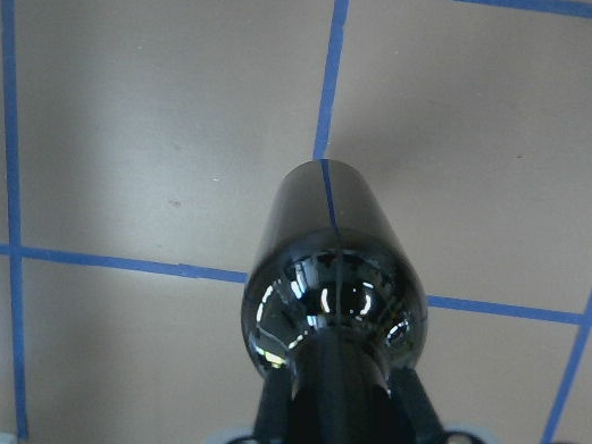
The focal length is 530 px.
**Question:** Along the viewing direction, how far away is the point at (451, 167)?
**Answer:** Depth: 40.4 cm.

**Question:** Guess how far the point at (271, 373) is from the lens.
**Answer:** Roughly 15.8 cm.

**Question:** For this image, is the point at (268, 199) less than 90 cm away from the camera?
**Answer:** Yep

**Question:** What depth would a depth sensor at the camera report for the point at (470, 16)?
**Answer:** It's 36.8 cm away.

